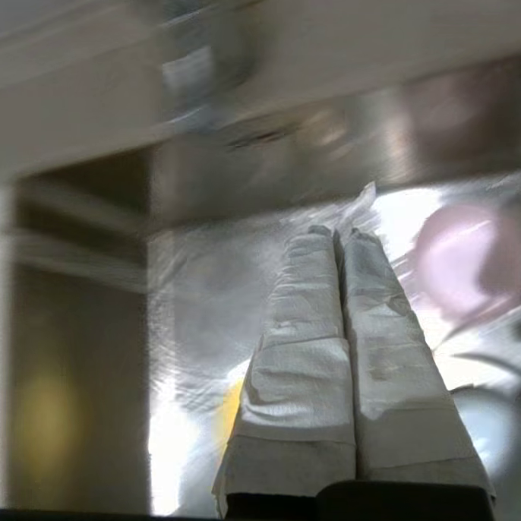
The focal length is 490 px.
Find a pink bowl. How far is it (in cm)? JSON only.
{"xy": [475, 259], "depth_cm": 46.1}
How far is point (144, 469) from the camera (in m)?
0.55
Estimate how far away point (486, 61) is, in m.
0.31
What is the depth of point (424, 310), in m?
0.48
